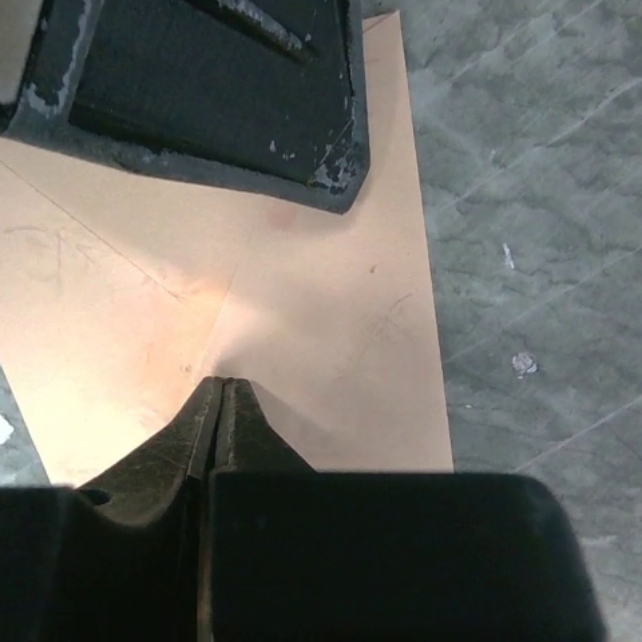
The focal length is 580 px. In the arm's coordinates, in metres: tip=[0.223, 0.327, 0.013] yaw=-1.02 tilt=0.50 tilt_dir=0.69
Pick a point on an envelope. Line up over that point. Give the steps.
Envelope: at (113, 294)
Going straight down, the gripper lands at: (228, 382)
Offset right in the image ≈ -0.028 m
Offset up in the image ≈ 0.024 m
Image right, in the arm's axes = (cos(yaw), sin(yaw)) = (cos(-1.02), sin(-1.02)) = (0.523, -0.852)
Image up, in the arm's axes = (-sin(yaw), cos(yaw)) = (0.852, 0.523)
Move = offset right * image right + offset up * image up = -0.028 * (0.523, -0.852) + 0.024 * (0.852, 0.523) = (0.006, 0.036) m
Goal = tip + move = (0.223, 0.327) + (0.006, 0.036) = (0.229, 0.363) m
Length of the move = sqrt(0.006^2 + 0.036^2) = 0.036 m
Lined up to begin with (within 0.02 m)? 0.036 >= 0.02, so no
